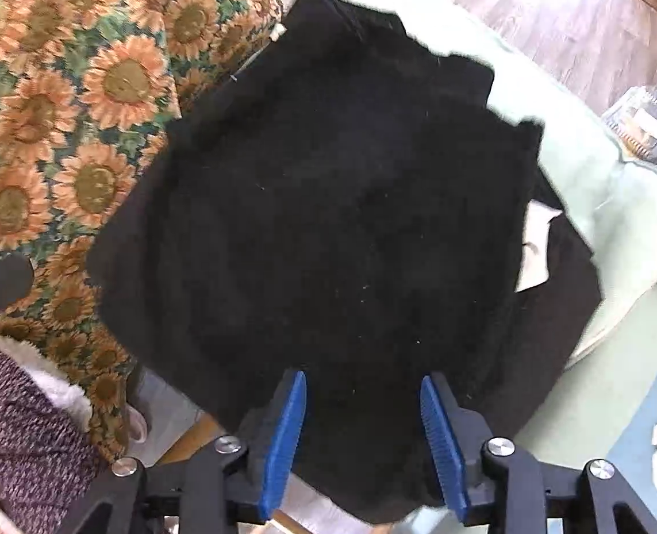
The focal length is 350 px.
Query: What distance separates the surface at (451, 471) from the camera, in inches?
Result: 2.9 in
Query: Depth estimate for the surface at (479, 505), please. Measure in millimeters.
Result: 61 mm
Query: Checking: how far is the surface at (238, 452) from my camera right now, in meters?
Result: 0.077 m
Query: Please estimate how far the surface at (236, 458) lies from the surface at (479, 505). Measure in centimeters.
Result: 5.9 cm
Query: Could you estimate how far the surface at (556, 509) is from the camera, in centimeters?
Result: 5.7 cm
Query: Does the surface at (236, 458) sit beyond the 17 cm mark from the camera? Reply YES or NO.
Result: NO
